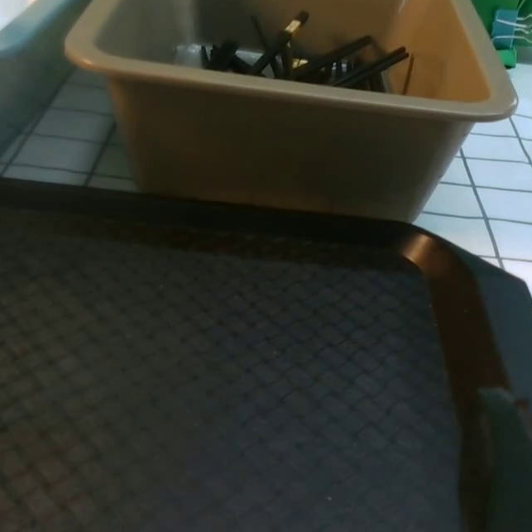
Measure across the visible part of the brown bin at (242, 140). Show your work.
Real size ≈ 22.9 cm
Opposite edges: (66, 50), (515, 95)
Size in the image = √((515 − 66)² + (95 − 50)²) = 451 px
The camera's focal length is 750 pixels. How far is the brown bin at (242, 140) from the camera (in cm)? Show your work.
Depth = focal length × real size ÷ size in the image = 750 × 22.9 ÷ 451 = 38.1 cm
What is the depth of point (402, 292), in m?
0.374
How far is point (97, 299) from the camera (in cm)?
34.3
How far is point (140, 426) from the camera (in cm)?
28.7
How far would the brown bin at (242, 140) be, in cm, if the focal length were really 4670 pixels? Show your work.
Depth = focal length × real size ÷ size in the image = 4670 × 22.9 ÷ 451 = 237.1 cm
